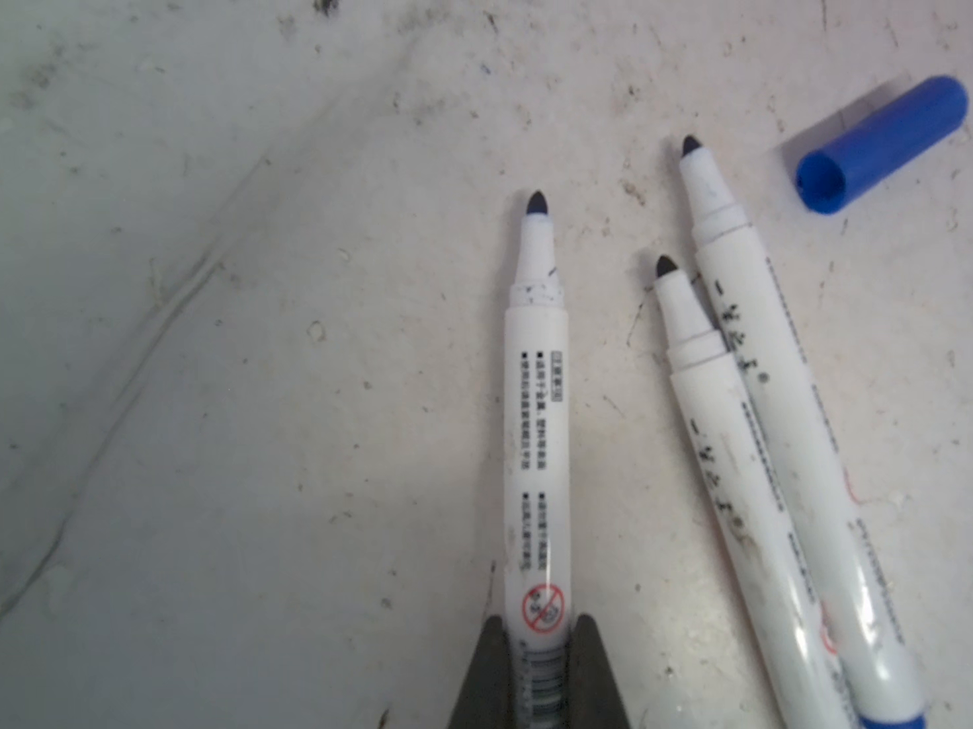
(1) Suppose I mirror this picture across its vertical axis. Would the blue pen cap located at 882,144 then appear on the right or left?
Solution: left
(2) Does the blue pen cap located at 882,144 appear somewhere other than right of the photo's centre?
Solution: no
